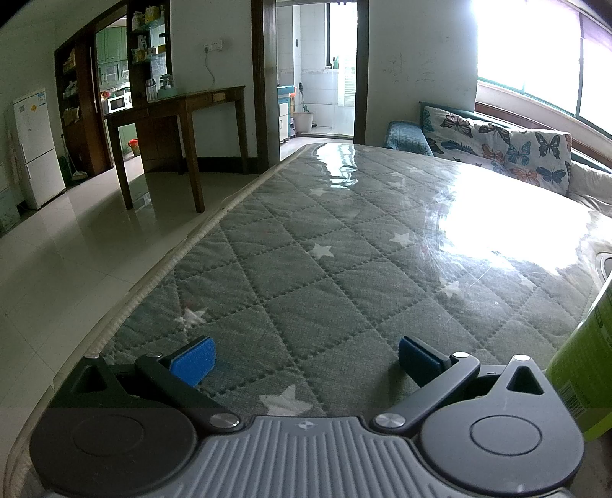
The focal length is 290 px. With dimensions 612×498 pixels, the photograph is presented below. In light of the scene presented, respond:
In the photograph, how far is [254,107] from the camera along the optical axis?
184.6cm

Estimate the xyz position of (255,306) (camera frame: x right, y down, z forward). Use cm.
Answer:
(-3.2, 2.2, 17.4)

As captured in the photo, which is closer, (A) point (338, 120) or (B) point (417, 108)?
(B) point (417, 108)

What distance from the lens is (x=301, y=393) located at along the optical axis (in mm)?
129

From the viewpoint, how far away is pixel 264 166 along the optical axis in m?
2.135

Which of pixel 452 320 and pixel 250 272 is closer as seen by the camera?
pixel 452 320

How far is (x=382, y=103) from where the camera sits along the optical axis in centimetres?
159.1

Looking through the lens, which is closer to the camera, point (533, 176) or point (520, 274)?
point (520, 274)

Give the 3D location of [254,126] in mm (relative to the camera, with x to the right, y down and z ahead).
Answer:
(-405, -1090, 1947)

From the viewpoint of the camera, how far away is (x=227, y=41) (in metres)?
1.542

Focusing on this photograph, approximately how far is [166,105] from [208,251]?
57.79 inches

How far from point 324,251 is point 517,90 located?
9.225ft

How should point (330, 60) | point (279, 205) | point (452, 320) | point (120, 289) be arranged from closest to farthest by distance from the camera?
point (452, 320), point (279, 205), point (120, 289), point (330, 60)

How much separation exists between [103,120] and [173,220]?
250.7cm

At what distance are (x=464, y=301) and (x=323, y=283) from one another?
100mm

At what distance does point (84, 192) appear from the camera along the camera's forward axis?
2249mm

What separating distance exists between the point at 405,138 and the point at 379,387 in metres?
1.227

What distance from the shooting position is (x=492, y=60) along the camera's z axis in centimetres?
156.9

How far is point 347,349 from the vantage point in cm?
14.9

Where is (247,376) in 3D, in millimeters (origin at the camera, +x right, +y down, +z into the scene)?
(-30, 53, 136)

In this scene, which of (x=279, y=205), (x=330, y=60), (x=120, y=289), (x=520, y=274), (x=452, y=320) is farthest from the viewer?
(x=330, y=60)

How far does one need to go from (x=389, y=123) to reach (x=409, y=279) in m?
1.707

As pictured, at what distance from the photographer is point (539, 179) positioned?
4.093ft
